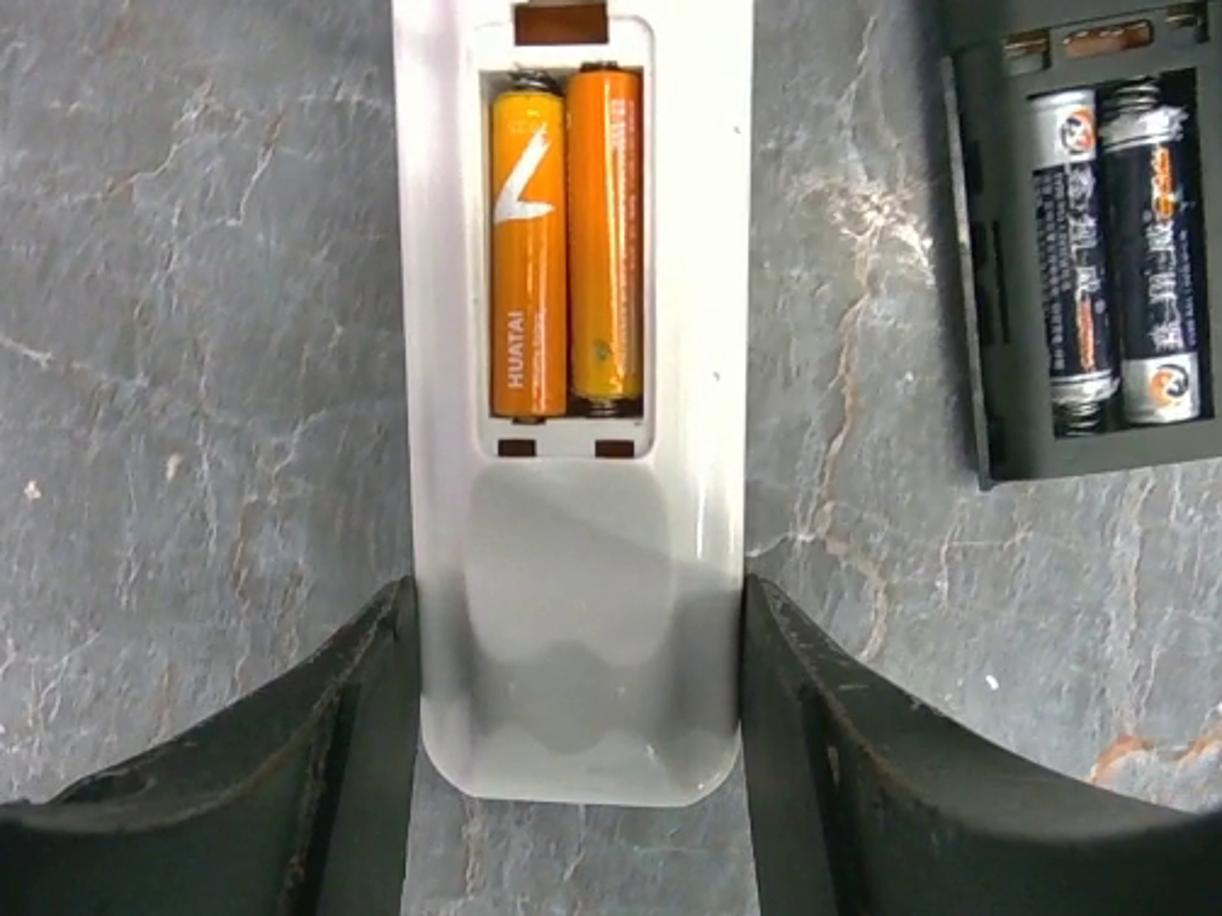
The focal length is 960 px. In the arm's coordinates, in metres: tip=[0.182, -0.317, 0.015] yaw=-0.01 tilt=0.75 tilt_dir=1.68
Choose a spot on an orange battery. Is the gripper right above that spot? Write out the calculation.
Orange battery: pixel (528, 372)
Where the gripper would land: (585, 610)
Gap right in the picture ≈ -0.004 m
Gap up in the picture ≈ 0.037 m
Picture right, in the arm's axes = (cos(yaw), sin(yaw)) = (cos(-0.01), sin(-0.01)) = (1.000, -0.010)
Picture up, in the arm's axes = (-sin(yaw), cos(yaw)) = (0.010, 1.000)
Move = gap right × picture right + gap up × picture up = -0.004 × (1.000, -0.010) + 0.037 × (0.010, 1.000) = (-0.004, 0.037) m
New position = tip + move = (0.182, -0.317) + (-0.004, 0.037) = (0.178, -0.280) m
Distance to move = √((-0.004)² + 0.037²) = 0.037 m
Lined up (within 0.02 m)? 0.037 ≥ 0.02, so no
